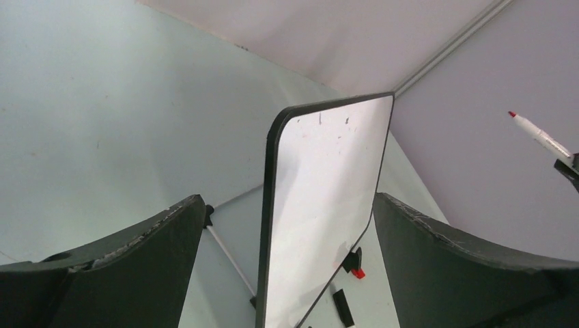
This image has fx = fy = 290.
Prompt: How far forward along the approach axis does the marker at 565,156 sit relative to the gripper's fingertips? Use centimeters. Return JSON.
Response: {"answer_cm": 10.6}

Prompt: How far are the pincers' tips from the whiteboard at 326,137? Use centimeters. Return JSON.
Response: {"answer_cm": 8.7}

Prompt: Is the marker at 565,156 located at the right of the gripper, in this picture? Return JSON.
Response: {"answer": true}

